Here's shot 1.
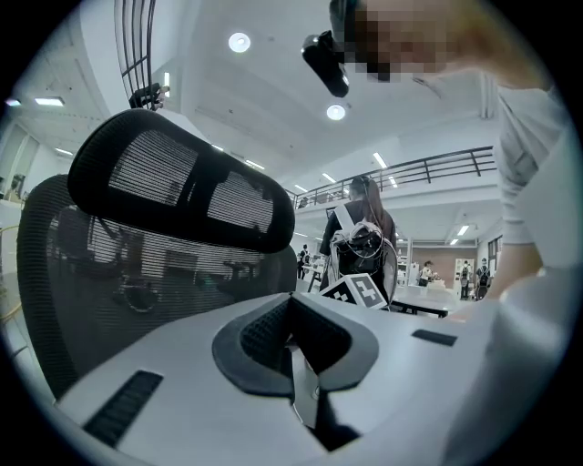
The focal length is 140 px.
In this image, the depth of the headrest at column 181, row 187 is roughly 16 cm.
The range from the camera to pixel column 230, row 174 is 21 cm.
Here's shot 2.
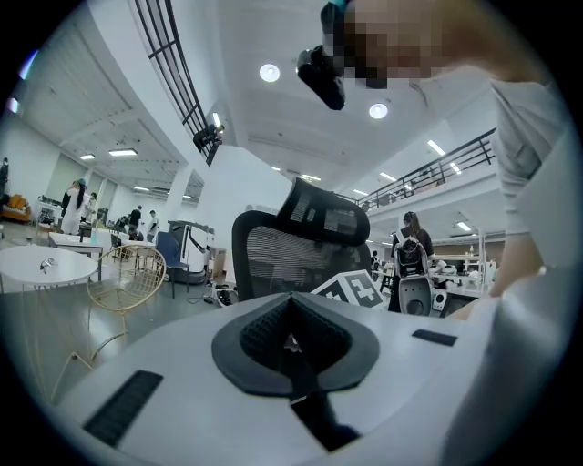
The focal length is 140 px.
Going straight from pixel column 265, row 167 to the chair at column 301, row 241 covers 358 cm.
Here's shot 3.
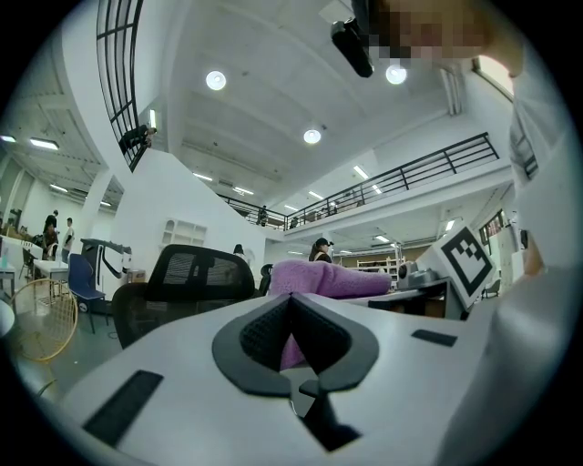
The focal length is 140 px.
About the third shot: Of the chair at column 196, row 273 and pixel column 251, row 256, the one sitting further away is pixel column 251, row 256.
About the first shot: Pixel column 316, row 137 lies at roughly 480 cm from the camera.
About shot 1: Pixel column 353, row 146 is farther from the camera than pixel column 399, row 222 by 90 cm.
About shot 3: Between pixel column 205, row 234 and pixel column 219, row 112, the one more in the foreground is pixel column 205, row 234.
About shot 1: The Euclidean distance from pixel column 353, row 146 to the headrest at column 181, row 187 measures 577 cm.
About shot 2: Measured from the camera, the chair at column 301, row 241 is 38 cm away.
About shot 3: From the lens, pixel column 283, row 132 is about 437 cm away.
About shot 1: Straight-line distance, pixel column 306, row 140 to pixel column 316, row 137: 45 cm.
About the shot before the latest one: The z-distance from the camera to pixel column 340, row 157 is 572 cm.
